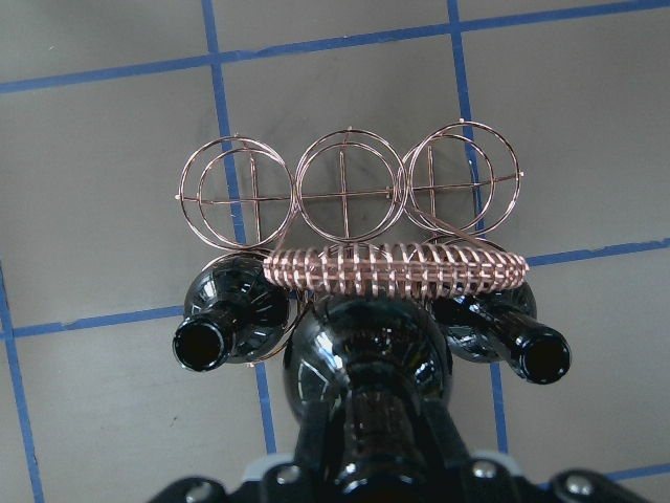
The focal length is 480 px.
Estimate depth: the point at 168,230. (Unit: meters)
Close to 0.477 meters.
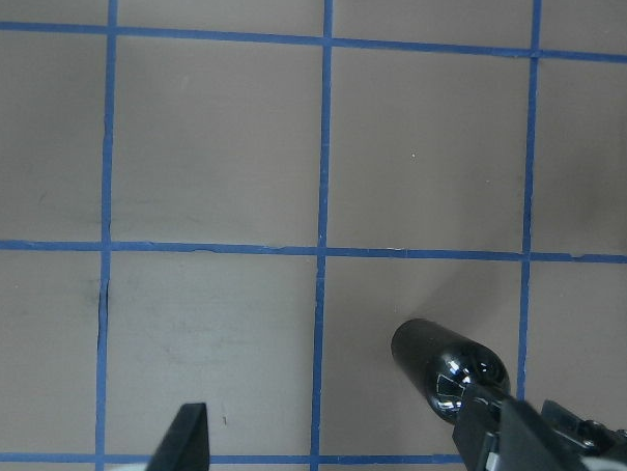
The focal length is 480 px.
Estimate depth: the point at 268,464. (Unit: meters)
Close to 0.545 meters.
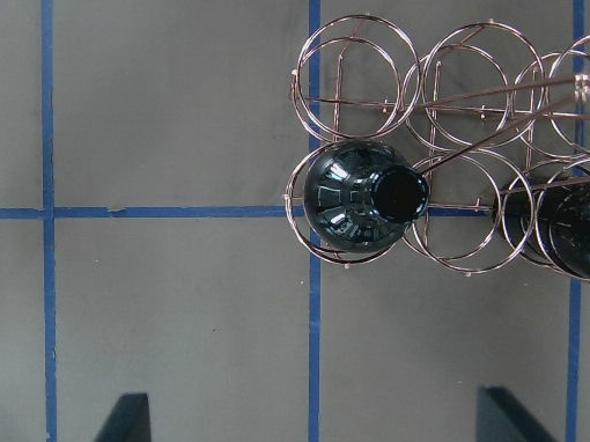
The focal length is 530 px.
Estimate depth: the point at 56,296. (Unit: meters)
Close to 0.487 meters.
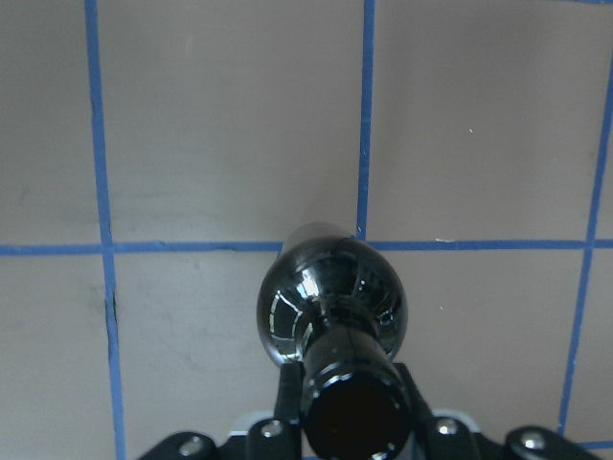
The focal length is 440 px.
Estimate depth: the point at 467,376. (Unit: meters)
Close to 0.475 meters.
